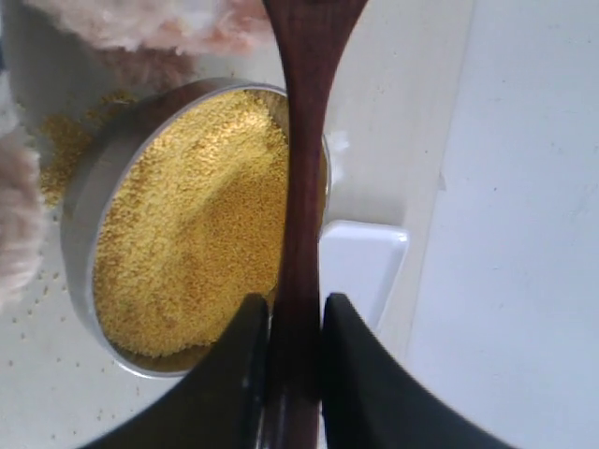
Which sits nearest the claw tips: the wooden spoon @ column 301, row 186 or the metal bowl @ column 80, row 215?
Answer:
The wooden spoon.
